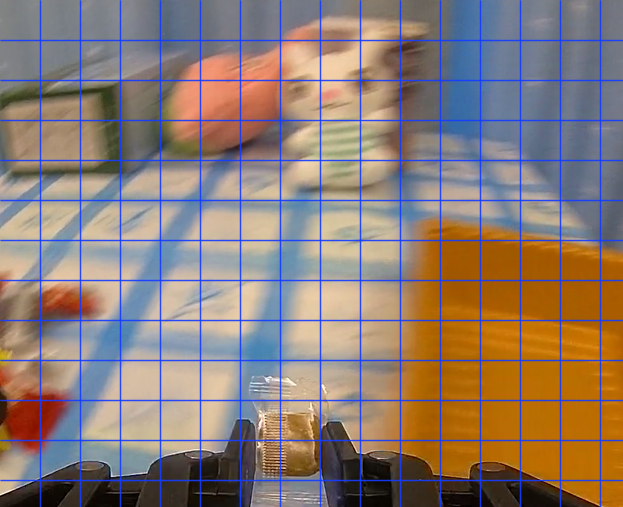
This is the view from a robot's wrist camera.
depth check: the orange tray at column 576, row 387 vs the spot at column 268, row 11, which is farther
My answer is the spot at column 268, row 11.

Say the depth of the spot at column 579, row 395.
Approximately 31.8 centimeters.

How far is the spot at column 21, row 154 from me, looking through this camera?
Somewhere near 60.8 centimeters.

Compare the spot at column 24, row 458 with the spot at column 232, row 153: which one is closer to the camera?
The spot at column 24, row 458, I think.

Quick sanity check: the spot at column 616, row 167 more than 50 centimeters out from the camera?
Yes

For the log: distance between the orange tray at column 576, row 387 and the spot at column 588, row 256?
10.7 centimeters

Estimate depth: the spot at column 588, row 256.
Its depth is about 36.3 centimeters.

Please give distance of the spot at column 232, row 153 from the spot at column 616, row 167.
Roughly 62.0 centimeters in a straight line.

